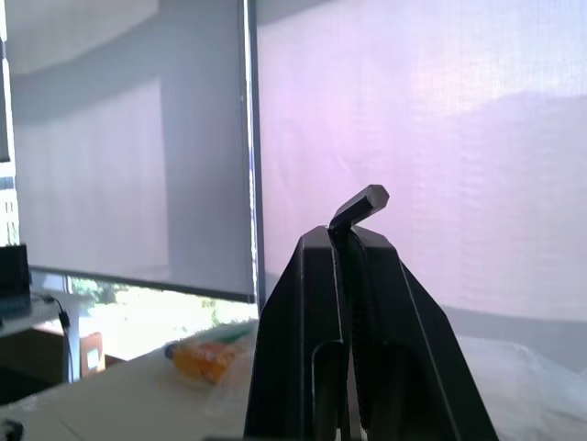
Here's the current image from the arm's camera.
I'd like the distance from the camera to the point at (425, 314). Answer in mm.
66 mm

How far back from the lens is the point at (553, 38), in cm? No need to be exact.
56 cm

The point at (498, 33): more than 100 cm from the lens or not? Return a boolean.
false

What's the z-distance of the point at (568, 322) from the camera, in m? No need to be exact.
0.60 m

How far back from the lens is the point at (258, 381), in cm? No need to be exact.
6 cm

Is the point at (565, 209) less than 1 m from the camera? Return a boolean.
true

